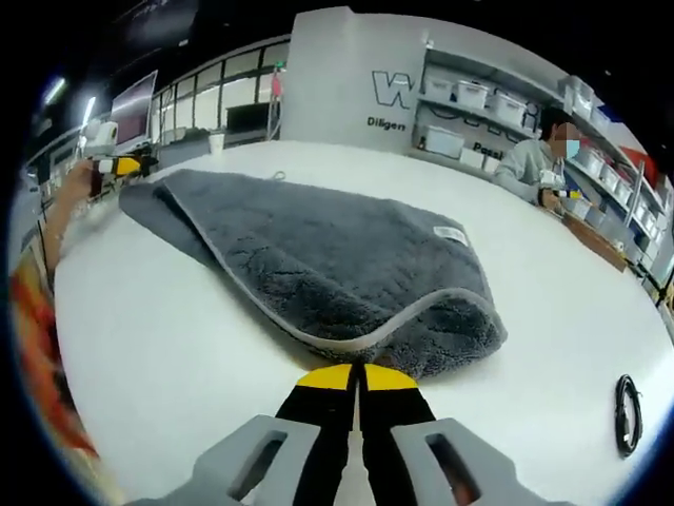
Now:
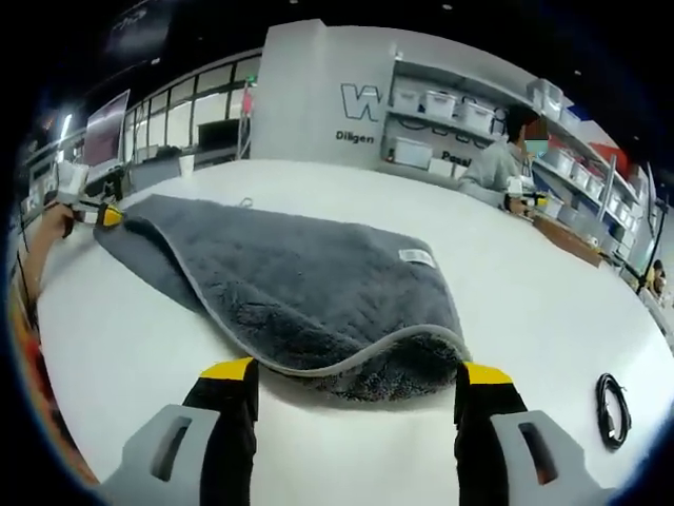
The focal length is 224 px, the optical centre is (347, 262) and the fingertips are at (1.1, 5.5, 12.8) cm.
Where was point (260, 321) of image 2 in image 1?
[289, 291]
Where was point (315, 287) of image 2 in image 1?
[348, 256]
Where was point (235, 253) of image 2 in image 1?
[266, 221]
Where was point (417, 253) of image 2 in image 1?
[452, 231]
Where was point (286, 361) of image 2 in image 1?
[317, 332]
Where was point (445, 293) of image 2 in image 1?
[479, 272]
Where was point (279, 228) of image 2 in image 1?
[312, 200]
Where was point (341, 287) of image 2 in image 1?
[375, 257]
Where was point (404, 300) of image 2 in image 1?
[439, 275]
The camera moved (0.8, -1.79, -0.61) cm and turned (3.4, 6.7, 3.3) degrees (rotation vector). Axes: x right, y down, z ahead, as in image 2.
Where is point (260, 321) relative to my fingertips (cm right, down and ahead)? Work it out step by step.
Match in image 1: (289, 291)
Lens distortion: too large to triangulate
Estimated depth ~ 15.3 cm
Right of the camera ~ -6.5 cm
Down from the camera ~ 4.4 cm
From the fingertips = (right, down, depth) - fingertips = (-6.5, 4.4, 15.3) - (1.1, 5.5, 12.8) = (-7.6, -1.1, 2.5) cm
Between the fingers? no
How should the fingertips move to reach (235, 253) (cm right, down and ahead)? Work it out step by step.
Match in image 1: (266, 221)
Lens distortion: too large to triangulate
Estimated depth ~ 24.8 cm
Right of the camera ~ -13.7 cm
Down from the camera ~ -1.1 cm
From the fingertips = (right, down, depth) - fingertips = (-13.7, -1.1, 24.8) - (1.1, 5.5, 12.8) = (-14.8, -6.6, 12.0) cm
Between the fingers? no
